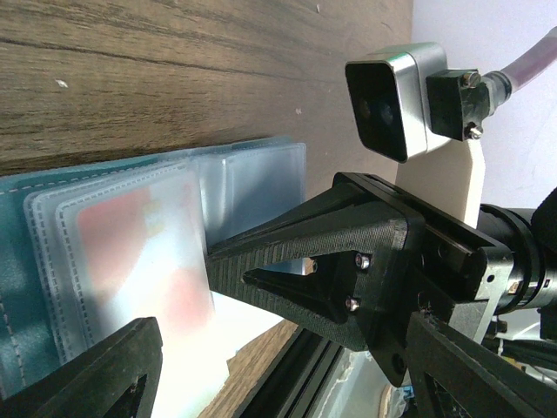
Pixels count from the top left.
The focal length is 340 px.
Give me the depth of pixel x=212, y=260.
(A) 13.8 cm (B) 19.4 cm
A
Camera-to-pixel x=515, y=268 range?
(A) 15.3 cm (B) 8.6 cm (C) 2.7 cm (D) 4.8 cm
A
camera to pixel x=493, y=166 distance pls
(A) 39.5 cm (B) 64.1 cm
B
Is pixel x=460, y=125 nearer to the point the photo was taken from than pixel x=298, y=373?
(A) No (B) Yes
B
